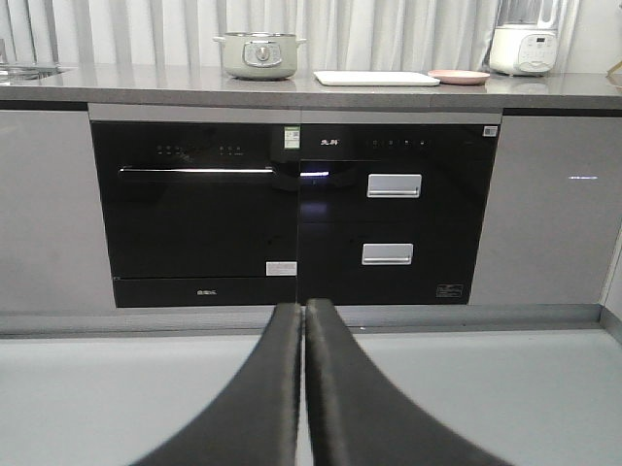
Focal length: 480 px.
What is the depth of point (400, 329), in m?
1.74
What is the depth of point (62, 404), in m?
1.34
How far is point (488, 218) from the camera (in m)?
1.53
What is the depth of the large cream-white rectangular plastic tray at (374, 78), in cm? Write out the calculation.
True size: about 38.0 cm
Endpoints: (317, 78), (433, 78)
Size in pixels = 433 - 317 = 116 px
Distance = focal length * true size / size in pixels = 480 * 38.0 / 116 = 157.2 cm
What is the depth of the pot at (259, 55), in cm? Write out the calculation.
True size: about 23.9 cm
Endpoints: (222, 55), (296, 55)
Size in pixels = 296 - 222 = 74 px
Distance = focal length * true size / size in pixels = 480 * 23.9 / 74 = 155.0 cm
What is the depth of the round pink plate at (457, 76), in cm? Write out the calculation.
True size: about 17.8 cm
Endpoints: (428, 75), (486, 78)
Size in pixels = sqrt((486 - 428)^2 + (78 - 75)^2) = 58 px
Distance = focal length * true size / size in pixels = 480 * 17.8 / 58 = 147.3 cm
